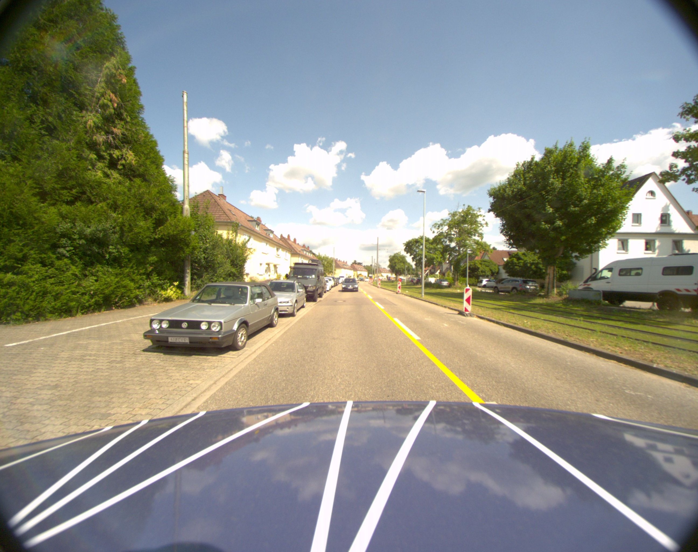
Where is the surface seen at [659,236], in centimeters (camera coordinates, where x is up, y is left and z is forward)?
(440, -3252, 2580)

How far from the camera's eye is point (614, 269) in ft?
45.8

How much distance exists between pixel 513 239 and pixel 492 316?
41.7 feet

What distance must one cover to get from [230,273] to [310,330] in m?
13.1

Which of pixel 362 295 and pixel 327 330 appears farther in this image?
pixel 362 295

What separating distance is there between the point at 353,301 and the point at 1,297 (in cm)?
1351

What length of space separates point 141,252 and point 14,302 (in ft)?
12.4

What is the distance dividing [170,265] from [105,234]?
12.8 feet

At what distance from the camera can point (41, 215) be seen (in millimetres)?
6865

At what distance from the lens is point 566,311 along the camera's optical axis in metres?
12.7

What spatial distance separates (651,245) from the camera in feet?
85.4

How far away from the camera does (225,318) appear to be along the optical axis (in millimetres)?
5072

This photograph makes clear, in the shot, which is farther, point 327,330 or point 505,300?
point 505,300

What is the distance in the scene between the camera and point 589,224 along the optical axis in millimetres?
14301

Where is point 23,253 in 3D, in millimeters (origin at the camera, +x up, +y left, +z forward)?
(675, 8861, 6641)

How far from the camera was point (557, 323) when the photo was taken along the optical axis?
30.1 ft

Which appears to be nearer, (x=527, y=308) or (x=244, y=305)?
(x=244, y=305)

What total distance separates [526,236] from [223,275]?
73.2 ft

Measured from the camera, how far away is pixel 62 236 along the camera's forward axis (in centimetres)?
728

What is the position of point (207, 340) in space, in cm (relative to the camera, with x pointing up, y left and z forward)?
(-114, 263, 452)

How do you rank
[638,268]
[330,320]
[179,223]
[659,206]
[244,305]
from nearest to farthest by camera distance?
[244,305]
[330,320]
[179,223]
[638,268]
[659,206]

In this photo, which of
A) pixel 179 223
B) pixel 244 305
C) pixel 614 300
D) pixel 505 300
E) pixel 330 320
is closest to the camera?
pixel 244 305

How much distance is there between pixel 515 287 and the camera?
22.2m
